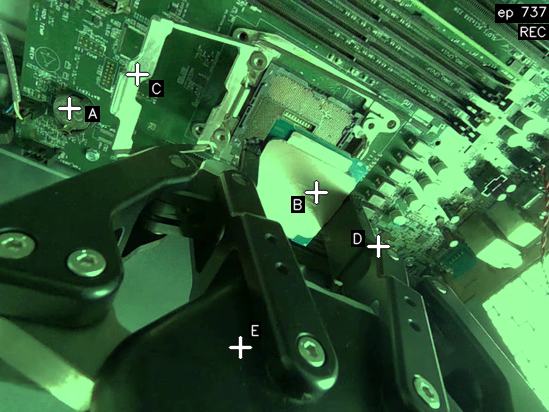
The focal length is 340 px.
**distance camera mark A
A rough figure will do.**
18 centimeters.

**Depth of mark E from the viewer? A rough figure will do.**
6 centimeters.

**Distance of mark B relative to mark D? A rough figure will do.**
4 centimeters.

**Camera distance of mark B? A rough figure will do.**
15 centimeters.

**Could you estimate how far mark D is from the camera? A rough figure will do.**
12 centimeters.

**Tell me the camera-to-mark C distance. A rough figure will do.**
13 centimeters.

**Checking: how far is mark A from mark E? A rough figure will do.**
18 centimeters.

